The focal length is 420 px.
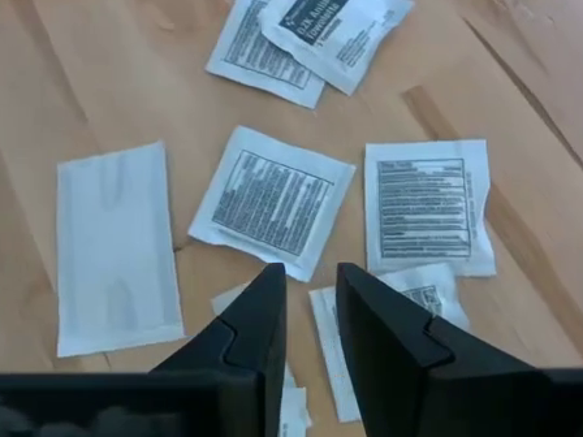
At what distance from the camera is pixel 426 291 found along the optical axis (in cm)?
16.6

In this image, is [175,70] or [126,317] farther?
[175,70]

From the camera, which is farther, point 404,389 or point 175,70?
point 175,70

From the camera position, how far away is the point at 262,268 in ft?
0.581

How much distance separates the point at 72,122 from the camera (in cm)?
20.1

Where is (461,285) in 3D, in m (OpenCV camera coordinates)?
(0.066, 0.026, 0.168)

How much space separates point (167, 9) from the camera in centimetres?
20.8

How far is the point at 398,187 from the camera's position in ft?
0.581

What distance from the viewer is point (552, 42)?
0.184m

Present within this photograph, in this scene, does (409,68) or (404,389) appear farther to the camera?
(409,68)

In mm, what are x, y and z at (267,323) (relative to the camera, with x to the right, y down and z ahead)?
(-4, 18, 73)

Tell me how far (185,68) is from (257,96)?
0.039 metres

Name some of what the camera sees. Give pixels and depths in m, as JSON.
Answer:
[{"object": "small strip", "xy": [324, 340], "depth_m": 0.168}, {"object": "printed square packet", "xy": [280, 203], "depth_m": 0.180}, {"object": "long pale packet", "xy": [116, 247], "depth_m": 0.186}]

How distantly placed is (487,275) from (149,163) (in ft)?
0.494

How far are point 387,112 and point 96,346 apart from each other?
0.159 m

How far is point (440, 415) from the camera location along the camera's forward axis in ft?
0.189

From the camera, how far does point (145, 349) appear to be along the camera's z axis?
175 millimetres

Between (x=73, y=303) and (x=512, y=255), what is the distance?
18.3cm
